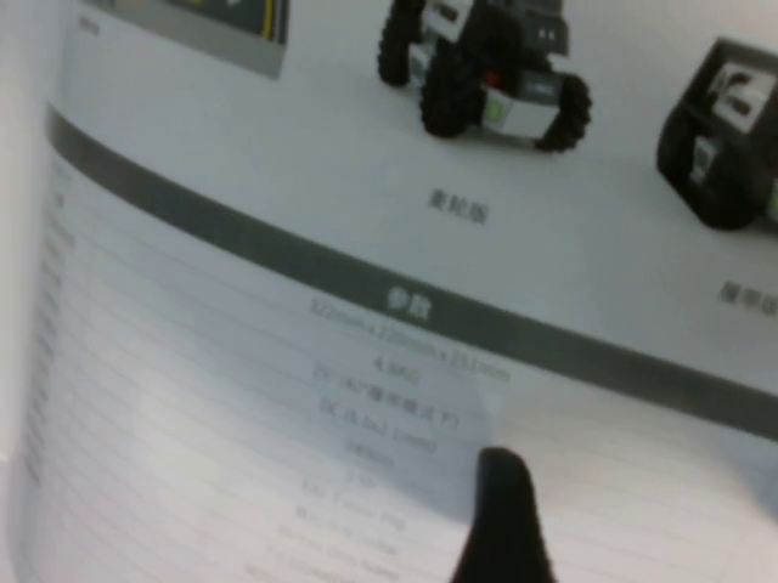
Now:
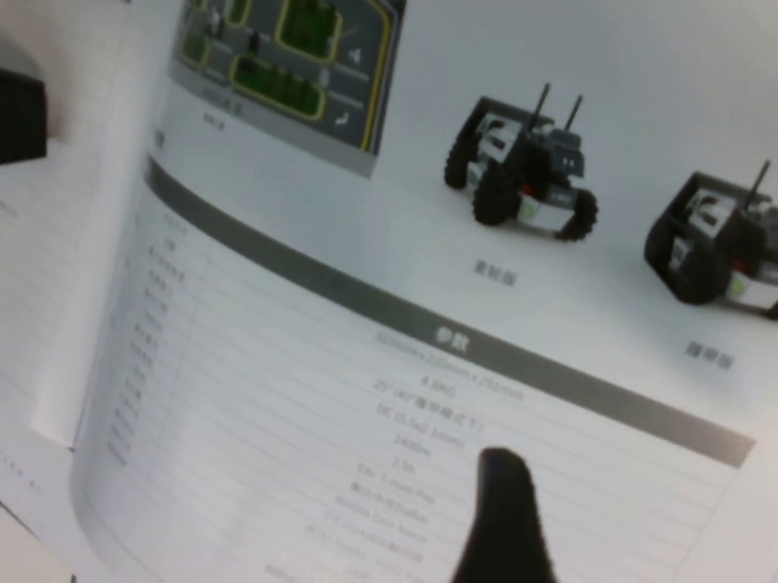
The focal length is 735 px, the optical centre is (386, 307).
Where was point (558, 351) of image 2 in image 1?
[549, 307]
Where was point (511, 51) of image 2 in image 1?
out of view
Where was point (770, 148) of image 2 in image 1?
out of view
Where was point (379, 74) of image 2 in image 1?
out of view
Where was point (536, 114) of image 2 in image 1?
out of view
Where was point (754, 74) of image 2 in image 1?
out of view
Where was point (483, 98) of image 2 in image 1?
out of view
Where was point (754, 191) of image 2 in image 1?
out of view
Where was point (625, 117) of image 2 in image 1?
out of view
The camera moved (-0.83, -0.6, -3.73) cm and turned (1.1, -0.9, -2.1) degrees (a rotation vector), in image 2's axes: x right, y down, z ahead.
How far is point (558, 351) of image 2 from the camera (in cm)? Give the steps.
Same point in image 1: (549, 307)
Lens distortion: small
With the camera's turn undone = (549, 307) rotated by (-1.1, 0.9, 2.1) degrees = (561, 327)
Parallax in y = 327 - 351 = -24 px
Pixels from centre = 327 - 307 = 20 px
Depth = (focal length * move down - pixels from centre * move ahead) / parallax = (735 * (-0.6) - 20 * (-3.73)) / (-24) = (-441 - (-74.6)) / (-24) = -366.4 / (-24) = 15.3 cm
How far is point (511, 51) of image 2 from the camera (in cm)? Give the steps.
Same point in image 1: out of view, so can't triangulate
Depth ≈ 14.2 cm
